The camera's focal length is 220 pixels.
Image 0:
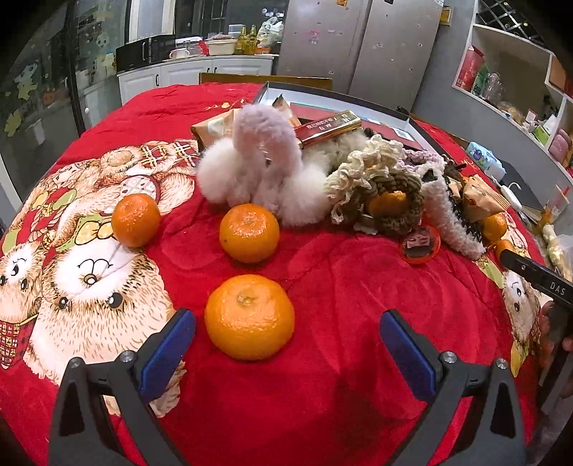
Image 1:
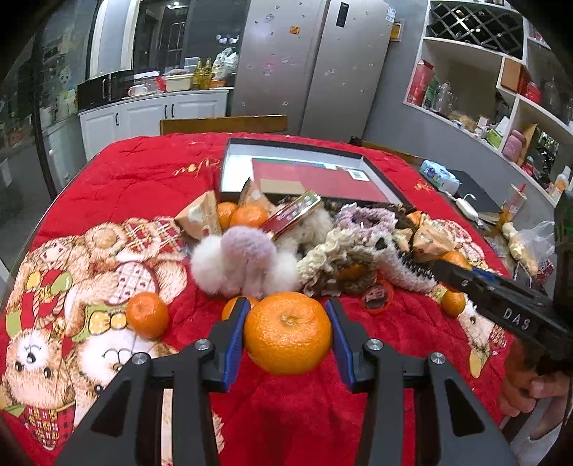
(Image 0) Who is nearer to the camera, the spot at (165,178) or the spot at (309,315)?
The spot at (309,315)
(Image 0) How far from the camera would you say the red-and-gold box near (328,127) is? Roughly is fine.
0.16 metres
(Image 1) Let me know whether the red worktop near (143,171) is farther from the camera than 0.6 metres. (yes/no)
No
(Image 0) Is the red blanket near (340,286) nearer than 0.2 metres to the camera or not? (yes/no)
Yes
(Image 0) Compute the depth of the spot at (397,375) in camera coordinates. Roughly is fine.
0.10 metres
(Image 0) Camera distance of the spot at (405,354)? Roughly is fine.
0.08 metres
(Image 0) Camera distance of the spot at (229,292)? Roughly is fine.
0.10 metres
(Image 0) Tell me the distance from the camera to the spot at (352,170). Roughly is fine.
0.12 metres
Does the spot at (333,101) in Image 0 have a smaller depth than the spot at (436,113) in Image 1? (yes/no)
Yes
